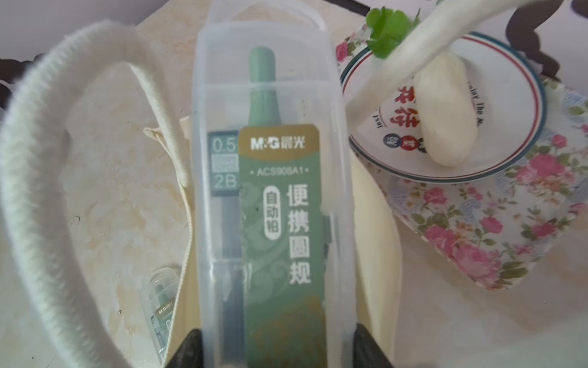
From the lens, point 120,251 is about 33 centimetres away.
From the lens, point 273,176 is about 8 centimetres away.
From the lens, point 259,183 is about 8 centimetres away.
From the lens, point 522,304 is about 25 centimetres away.
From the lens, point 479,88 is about 33 centimetres away.
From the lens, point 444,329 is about 25 centimetres away.
